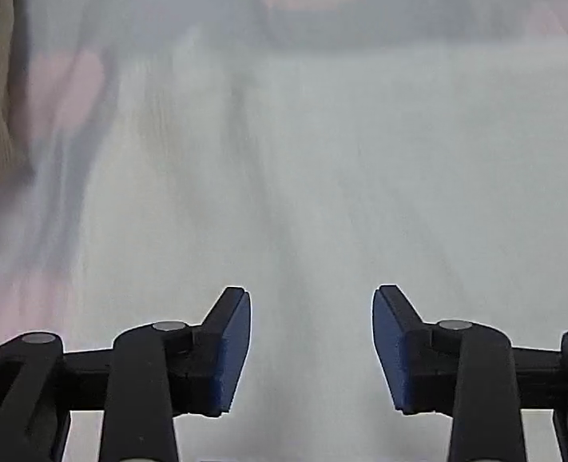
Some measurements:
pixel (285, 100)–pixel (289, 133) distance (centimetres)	2.2
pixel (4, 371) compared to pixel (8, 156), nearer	pixel (4, 371)
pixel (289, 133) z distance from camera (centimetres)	31.3
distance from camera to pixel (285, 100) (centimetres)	32.2
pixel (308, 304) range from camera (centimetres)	27.5
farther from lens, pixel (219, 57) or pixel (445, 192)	pixel (219, 57)
